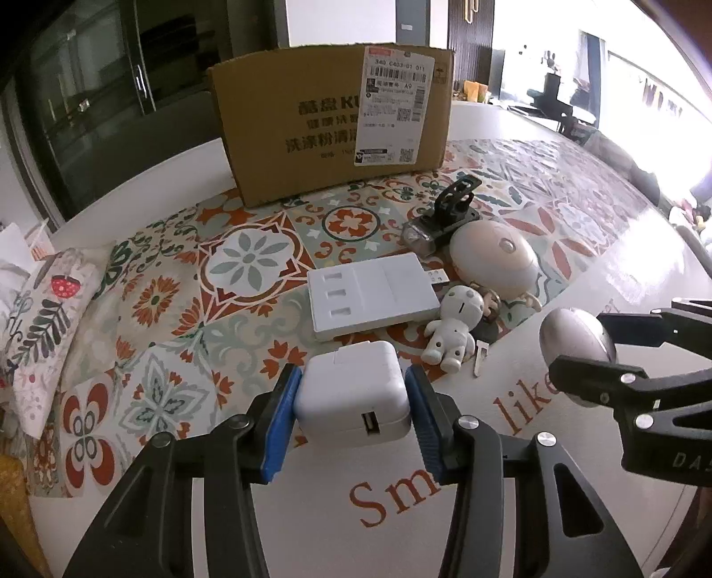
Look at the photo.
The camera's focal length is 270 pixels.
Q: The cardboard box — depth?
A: 20.8cm
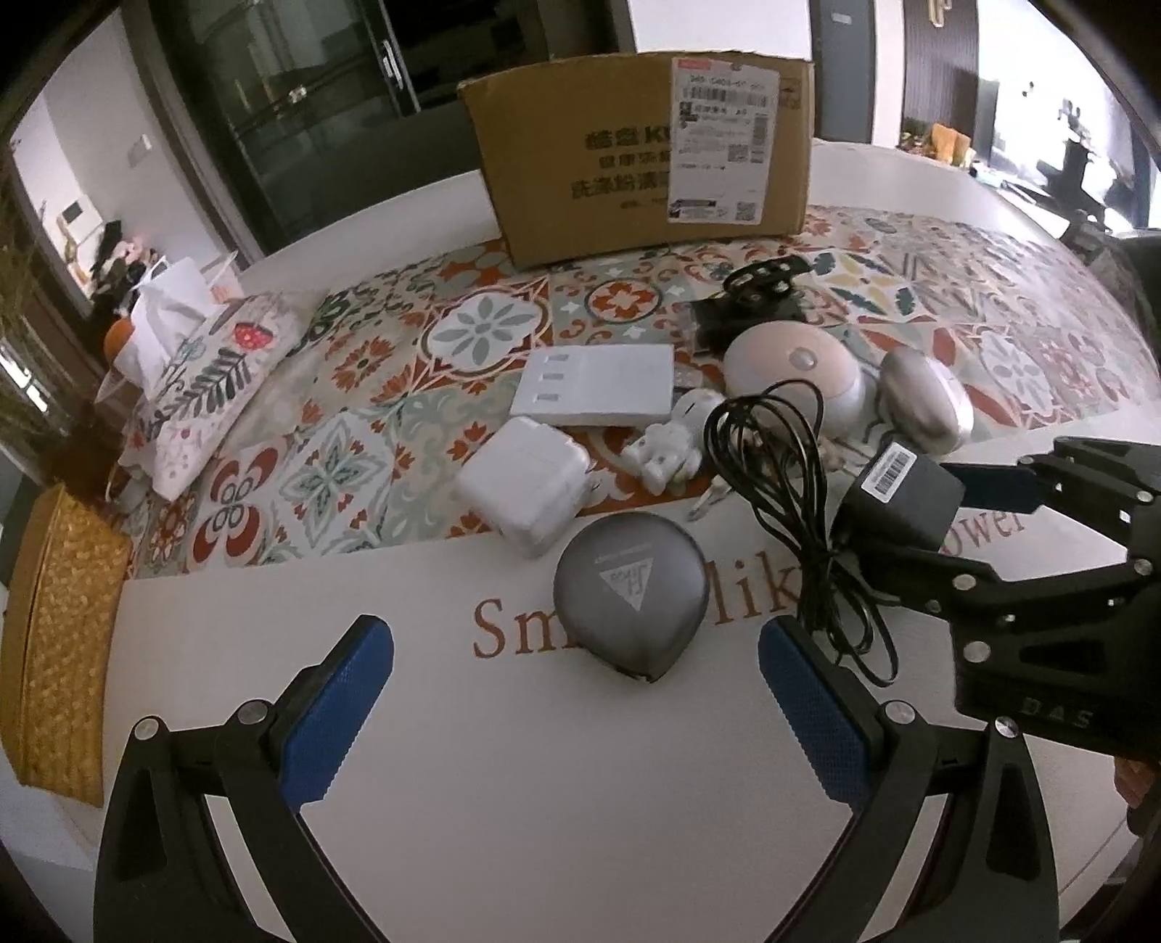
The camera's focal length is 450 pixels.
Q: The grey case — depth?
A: 14.1cm
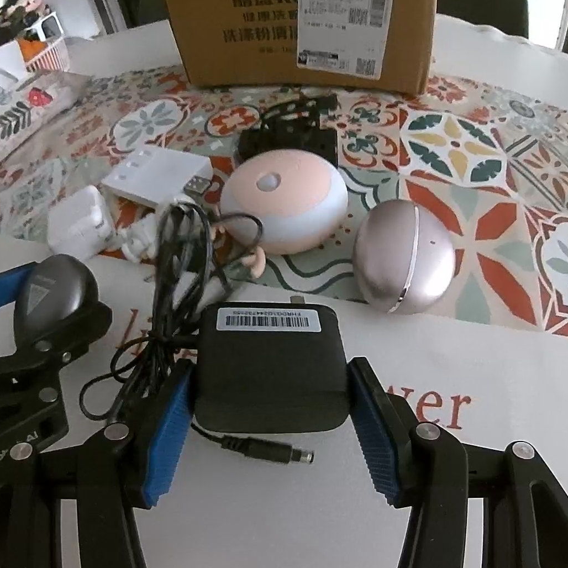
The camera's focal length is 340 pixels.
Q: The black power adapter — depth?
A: 10.6cm
